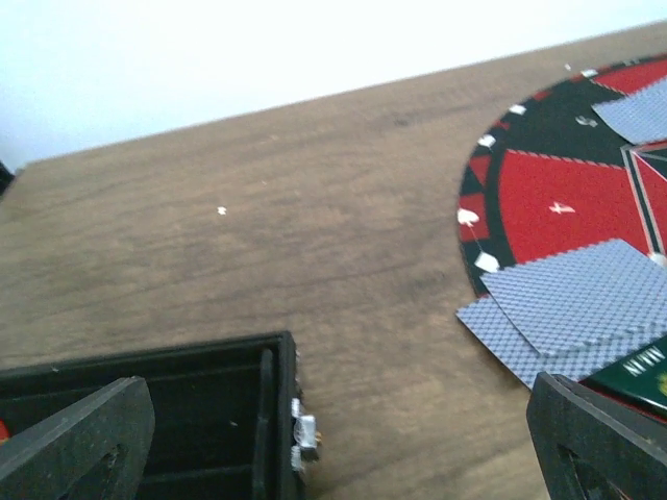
Q1. Where along the depth axis is the surface at column 627, row 118, counting from the camera?
A1. 31.2 centimeters

Q2. Where along the depth axis is the surface at column 112, row 152, counting from the camera?
A2. 41.2 centimeters

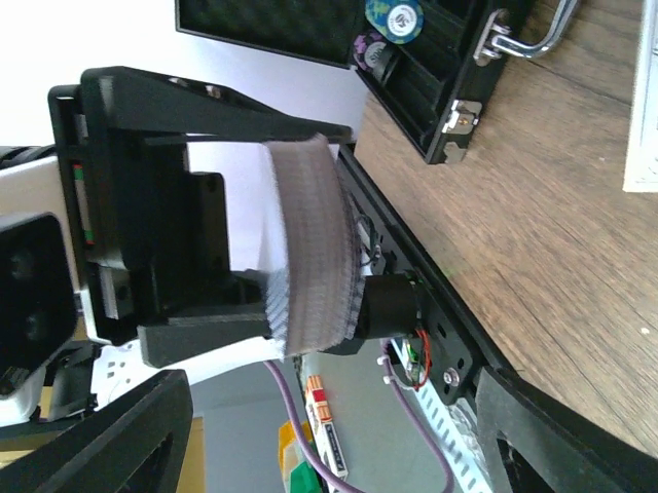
Q3. Where along the depth axis is the surface at column 612, row 272, counting from the camera?
A3. 21.8 centimeters

Q4. Where along the depth axis is the surface at column 626, row 111, counting from the camera?
A4. 20.8 centimeters

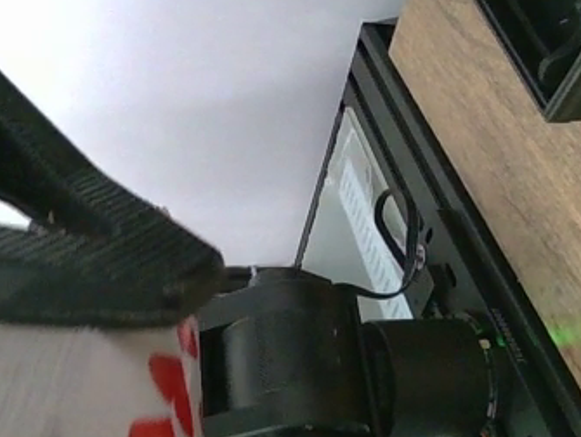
Q5. Where along the depth axis is the surface at column 30, row 151, counting from the camera?
A5. 11.2 centimeters

Q6. Where along the depth axis is the surface at column 219, row 56, counting from the camera?
A6. 54.7 centimeters

